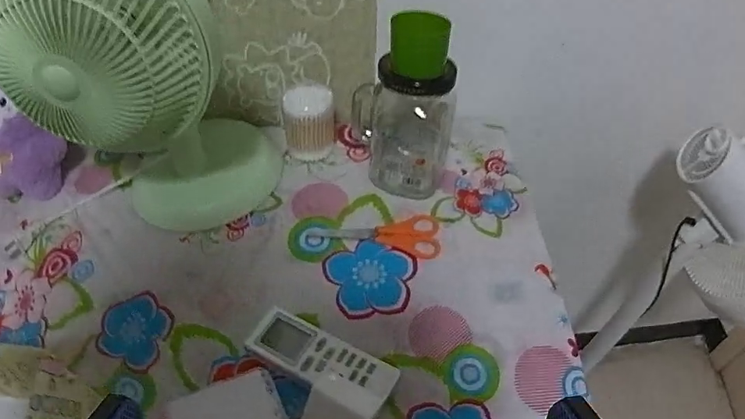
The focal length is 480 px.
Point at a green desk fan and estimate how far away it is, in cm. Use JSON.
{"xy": [115, 72], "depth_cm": 27.9}
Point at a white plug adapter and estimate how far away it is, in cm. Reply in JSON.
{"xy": [345, 412], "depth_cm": 31.3}
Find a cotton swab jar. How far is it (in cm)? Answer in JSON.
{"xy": [308, 123], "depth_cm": 49.2}
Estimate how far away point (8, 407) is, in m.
0.340
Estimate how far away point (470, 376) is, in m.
0.372
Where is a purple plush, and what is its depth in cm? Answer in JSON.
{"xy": [17, 143], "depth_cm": 45.4}
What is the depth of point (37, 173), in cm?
48.5
